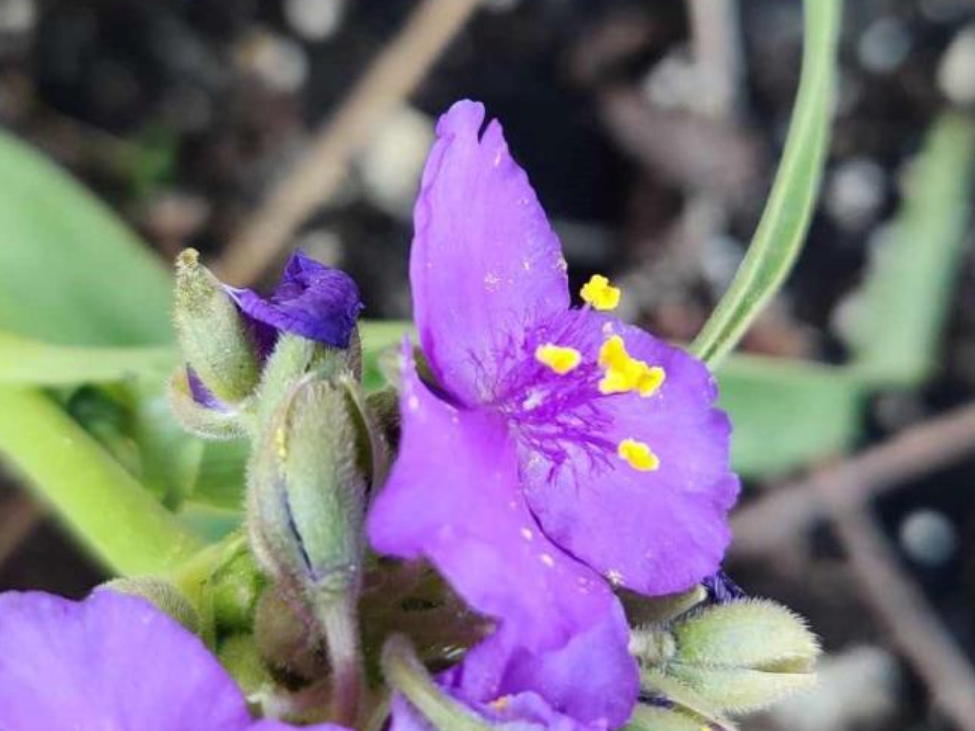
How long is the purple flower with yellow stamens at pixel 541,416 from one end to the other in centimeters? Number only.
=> 3.3
